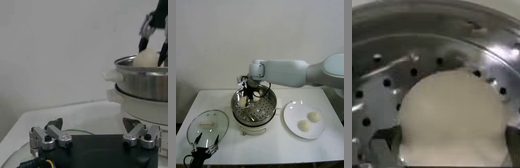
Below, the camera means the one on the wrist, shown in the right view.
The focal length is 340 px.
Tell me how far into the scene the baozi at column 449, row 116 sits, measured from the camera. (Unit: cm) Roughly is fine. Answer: about 23 centimetres
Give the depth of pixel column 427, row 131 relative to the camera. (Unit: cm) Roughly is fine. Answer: about 22 centimetres
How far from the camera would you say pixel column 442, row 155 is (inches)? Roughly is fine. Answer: about 9 inches
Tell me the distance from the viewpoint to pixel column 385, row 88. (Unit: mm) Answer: about 283 millimetres
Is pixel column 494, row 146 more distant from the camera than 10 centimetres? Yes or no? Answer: yes
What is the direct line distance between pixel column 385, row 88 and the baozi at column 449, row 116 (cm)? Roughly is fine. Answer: about 8 centimetres
